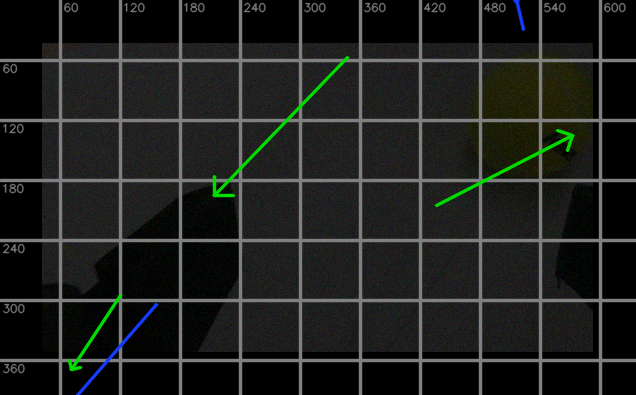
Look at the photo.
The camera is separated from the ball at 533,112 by 18.2cm.
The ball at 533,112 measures 6.1cm across.
